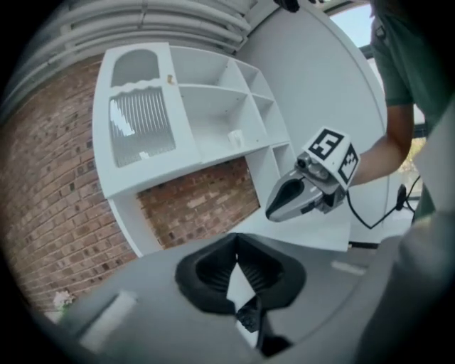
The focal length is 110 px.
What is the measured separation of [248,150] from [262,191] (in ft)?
1.211

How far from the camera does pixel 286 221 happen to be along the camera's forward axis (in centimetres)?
65.9

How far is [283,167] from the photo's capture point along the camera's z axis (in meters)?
0.821

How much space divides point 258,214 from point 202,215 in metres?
0.407

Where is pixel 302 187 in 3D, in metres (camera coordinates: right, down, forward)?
(0.131, 0.012, 0.176)

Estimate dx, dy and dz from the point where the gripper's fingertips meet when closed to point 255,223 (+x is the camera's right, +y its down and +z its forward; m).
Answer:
(0.171, 0.250, 0.613)

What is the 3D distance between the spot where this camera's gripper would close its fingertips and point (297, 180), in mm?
161

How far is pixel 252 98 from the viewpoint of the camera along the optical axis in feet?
1.707

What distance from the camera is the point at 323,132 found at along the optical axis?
14.9 cm

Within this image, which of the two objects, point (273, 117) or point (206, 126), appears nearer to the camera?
point (206, 126)

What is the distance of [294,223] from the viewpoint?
624 millimetres

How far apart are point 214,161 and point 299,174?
1.017ft

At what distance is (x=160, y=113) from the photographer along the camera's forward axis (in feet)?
0.902

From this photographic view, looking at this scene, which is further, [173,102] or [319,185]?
[173,102]

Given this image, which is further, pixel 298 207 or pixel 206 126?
pixel 206 126

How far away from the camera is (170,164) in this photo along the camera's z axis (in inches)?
11.13

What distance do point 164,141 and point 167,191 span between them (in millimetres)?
347

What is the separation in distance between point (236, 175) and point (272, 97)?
2.163 ft

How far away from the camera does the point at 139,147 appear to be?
24.6 cm

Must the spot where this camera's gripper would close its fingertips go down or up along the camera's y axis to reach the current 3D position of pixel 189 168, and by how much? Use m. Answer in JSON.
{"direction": "up", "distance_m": 0.098}

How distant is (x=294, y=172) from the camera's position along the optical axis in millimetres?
210

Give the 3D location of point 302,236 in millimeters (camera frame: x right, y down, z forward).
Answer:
(402, 313, 500)

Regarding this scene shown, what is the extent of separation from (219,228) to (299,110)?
124.2cm

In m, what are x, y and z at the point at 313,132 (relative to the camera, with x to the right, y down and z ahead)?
(0.763, -0.448, 0.797)

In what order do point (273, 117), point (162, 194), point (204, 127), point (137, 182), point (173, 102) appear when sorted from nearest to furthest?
point (137, 182) → point (173, 102) → point (162, 194) → point (204, 127) → point (273, 117)

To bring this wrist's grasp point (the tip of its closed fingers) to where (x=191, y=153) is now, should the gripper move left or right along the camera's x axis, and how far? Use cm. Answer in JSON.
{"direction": "left", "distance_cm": 12.9}

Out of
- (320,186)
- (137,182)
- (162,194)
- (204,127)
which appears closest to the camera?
(320,186)
